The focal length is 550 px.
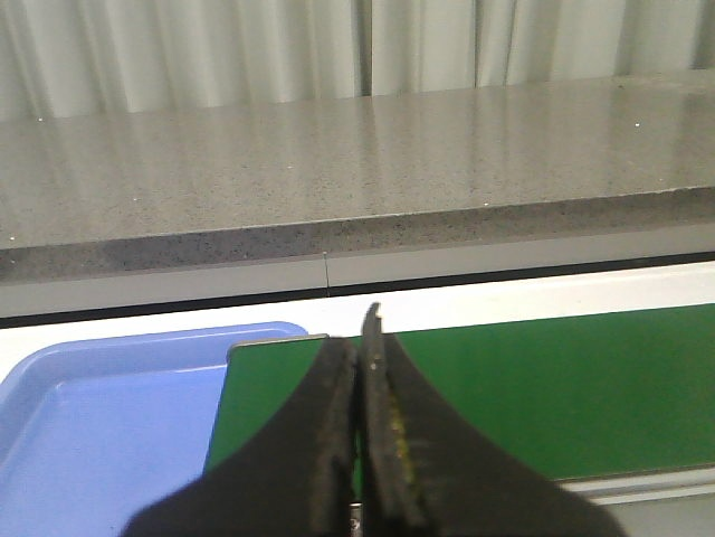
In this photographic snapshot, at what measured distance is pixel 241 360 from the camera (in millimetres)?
415

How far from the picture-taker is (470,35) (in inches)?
42.82

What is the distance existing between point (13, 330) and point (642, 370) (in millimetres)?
604

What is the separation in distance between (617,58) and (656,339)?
91.3 cm

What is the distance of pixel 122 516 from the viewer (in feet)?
1.239

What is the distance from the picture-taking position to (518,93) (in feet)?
3.564

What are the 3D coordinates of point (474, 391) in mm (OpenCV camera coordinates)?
(78, 99, 371)

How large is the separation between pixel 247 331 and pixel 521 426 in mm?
272

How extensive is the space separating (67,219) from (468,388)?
1.589 feet

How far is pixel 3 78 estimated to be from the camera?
3.513ft

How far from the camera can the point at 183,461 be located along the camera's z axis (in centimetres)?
41.7

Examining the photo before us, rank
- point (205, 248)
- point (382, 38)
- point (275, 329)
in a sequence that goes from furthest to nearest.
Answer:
1. point (382, 38)
2. point (205, 248)
3. point (275, 329)

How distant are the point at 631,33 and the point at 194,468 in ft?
3.829

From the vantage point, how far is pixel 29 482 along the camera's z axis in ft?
1.336

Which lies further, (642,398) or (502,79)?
(502,79)

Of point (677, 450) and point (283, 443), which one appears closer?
point (283, 443)

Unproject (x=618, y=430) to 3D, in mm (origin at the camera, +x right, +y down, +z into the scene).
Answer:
(156, 112, 333)

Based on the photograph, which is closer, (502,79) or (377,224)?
(377,224)

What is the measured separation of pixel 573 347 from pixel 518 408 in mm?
81

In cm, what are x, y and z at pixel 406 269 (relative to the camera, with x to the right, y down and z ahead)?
(5.3, 2.9, 61.2)

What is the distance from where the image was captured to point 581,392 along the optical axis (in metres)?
0.363

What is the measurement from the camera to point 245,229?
1.873ft

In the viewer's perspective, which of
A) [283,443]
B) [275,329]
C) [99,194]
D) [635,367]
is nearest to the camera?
[283,443]
